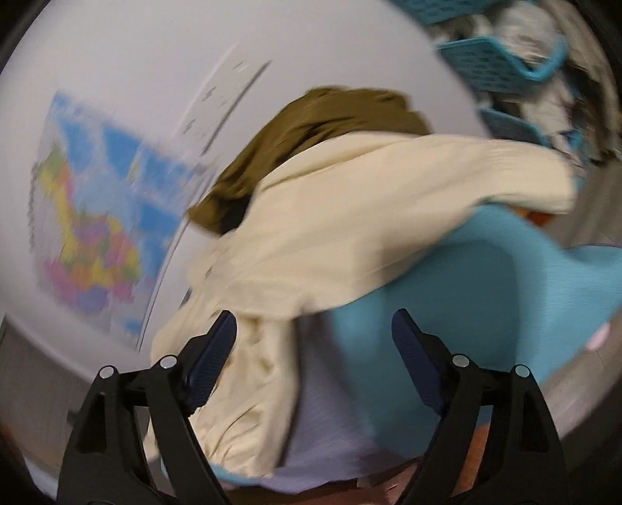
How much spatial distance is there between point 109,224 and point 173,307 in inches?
14.71

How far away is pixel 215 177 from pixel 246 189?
0.21 m

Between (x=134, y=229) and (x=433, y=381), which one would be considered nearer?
(x=433, y=381)

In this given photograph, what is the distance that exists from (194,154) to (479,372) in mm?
562

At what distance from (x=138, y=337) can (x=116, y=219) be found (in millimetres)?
568

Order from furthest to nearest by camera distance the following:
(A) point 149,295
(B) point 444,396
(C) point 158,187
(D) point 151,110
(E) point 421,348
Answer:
(A) point 149,295 → (C) point 158,187 → (D) point 151,110 → (E) point 421,348 → (B) point 444,396

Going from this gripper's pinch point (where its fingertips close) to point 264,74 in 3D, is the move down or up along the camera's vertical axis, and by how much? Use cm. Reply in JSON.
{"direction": "up", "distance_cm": 40.2}

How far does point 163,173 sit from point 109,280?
0.44 m

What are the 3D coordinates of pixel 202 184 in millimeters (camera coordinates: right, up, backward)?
(-256, 171, -493)

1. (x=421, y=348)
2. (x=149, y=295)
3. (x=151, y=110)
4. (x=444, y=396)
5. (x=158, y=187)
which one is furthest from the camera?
(x=149, y=295)

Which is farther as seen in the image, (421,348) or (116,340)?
(116,340)

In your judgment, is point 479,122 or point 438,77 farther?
point 479,122

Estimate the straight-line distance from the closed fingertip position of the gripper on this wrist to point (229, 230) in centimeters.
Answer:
30.4

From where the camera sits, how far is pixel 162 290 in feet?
2.16

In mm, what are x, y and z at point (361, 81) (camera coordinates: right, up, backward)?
(100, 366, -390)

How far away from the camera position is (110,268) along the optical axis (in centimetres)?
54.4

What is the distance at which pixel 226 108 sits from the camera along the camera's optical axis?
395 mm

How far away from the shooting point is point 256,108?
412mm

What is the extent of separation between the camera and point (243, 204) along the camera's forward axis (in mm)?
363

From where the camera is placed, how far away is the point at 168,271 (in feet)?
2.03

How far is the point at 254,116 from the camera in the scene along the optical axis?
16.67 inches

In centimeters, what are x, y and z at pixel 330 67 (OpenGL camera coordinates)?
(3.5, 38.3, -36.5)

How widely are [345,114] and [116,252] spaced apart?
0.69 m

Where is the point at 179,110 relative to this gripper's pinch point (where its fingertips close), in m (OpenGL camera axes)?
(-0.275, 0.339, -0.234)

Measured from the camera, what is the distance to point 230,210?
14.50 inches

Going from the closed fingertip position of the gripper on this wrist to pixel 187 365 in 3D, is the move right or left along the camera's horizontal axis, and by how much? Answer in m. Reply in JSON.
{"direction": "left", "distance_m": 0.045}

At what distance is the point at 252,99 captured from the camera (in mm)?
396
